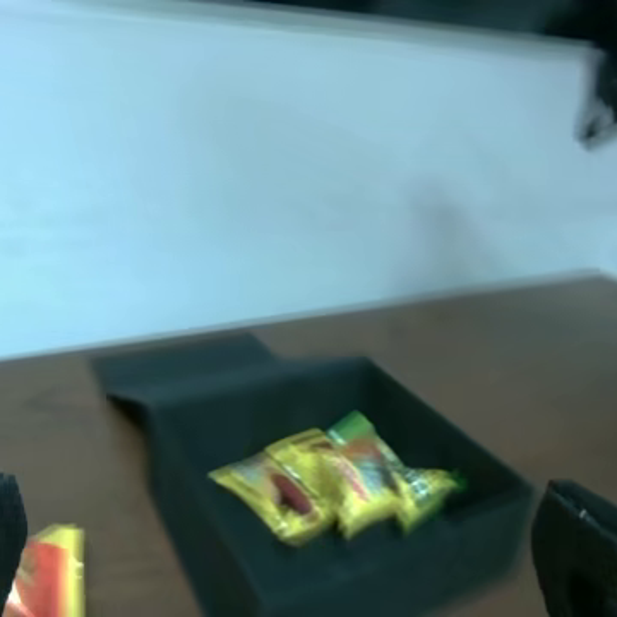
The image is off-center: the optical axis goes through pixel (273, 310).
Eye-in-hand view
the fingertips are the origin. camera axes are x right, y down, z forward. where is the yellow packet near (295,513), in centimetres? Answer: (1.5, 10.9, 29.4)
